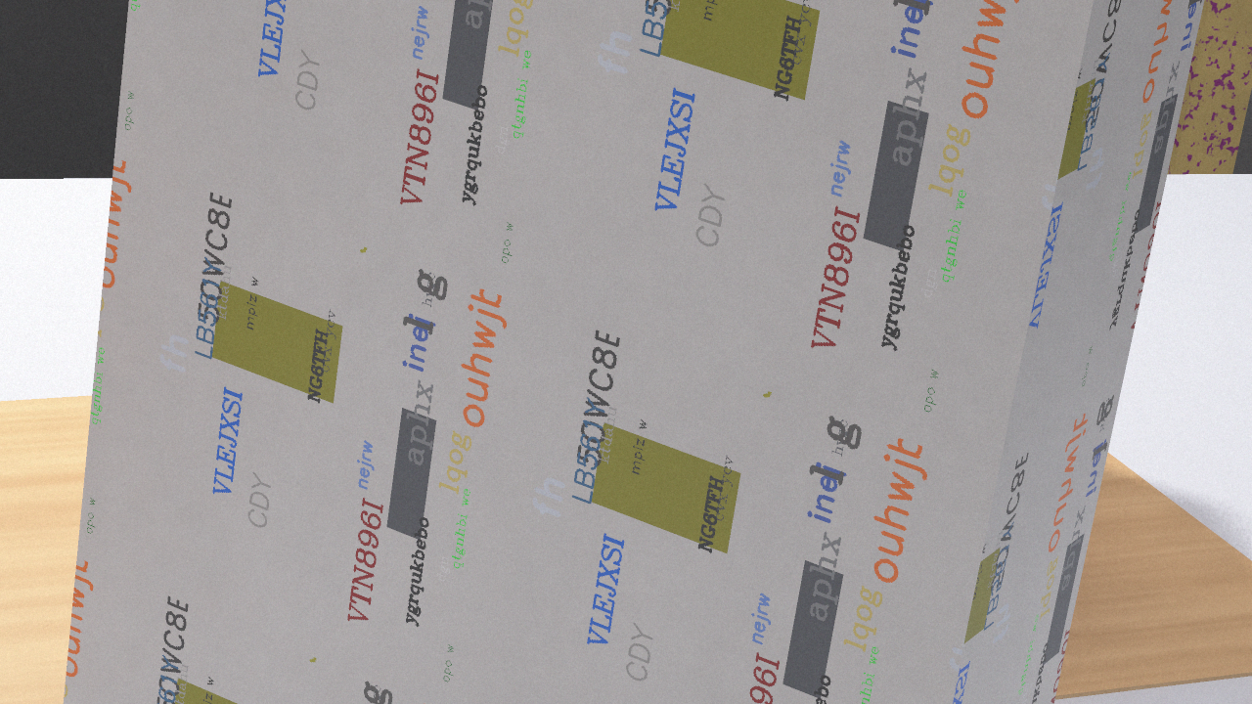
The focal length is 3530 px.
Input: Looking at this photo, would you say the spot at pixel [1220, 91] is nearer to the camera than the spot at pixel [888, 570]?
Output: No.
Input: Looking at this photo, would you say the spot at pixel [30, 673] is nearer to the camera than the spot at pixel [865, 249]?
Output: No.
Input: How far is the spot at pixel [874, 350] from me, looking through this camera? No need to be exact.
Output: 0.60 m.
